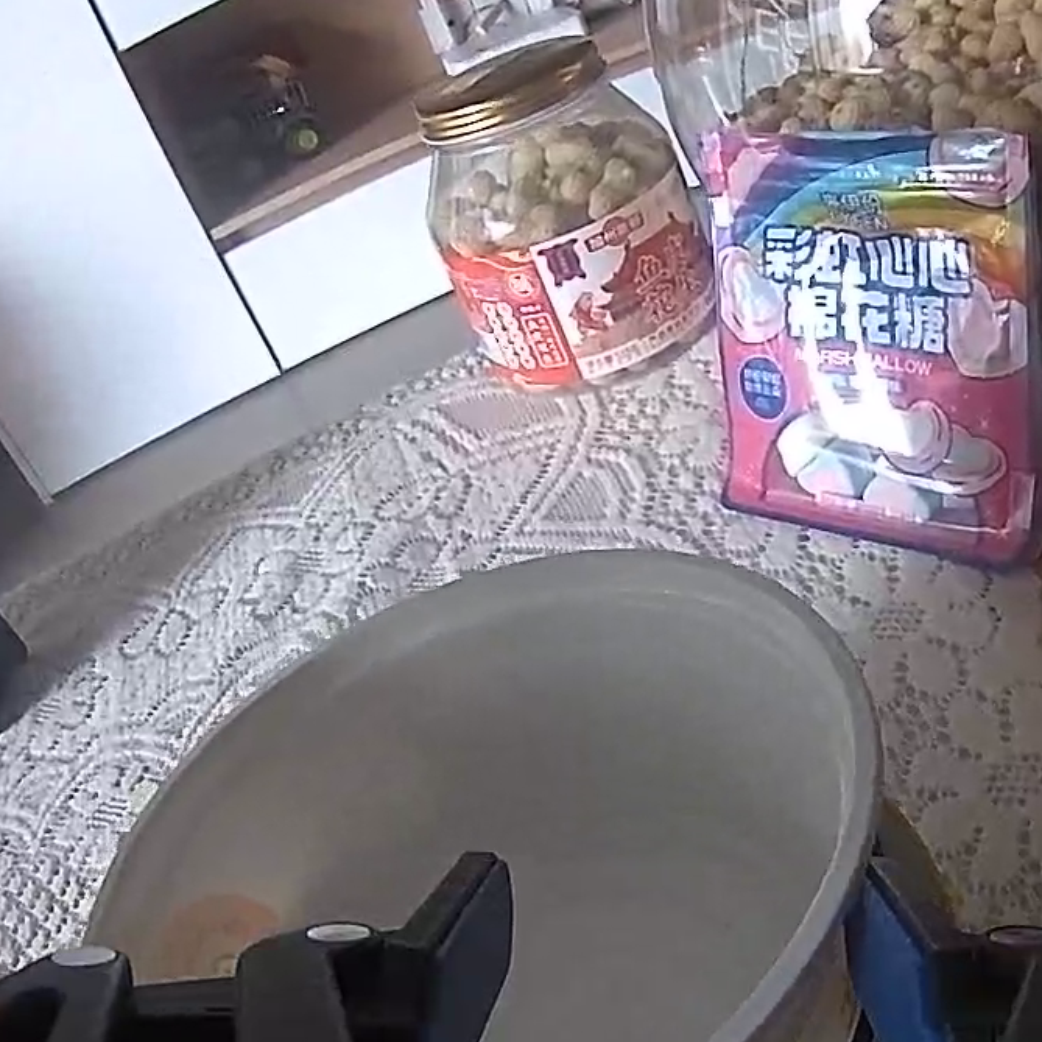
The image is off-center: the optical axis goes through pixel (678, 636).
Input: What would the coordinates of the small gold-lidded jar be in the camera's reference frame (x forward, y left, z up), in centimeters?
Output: (47.7, 4.8, 16.3)
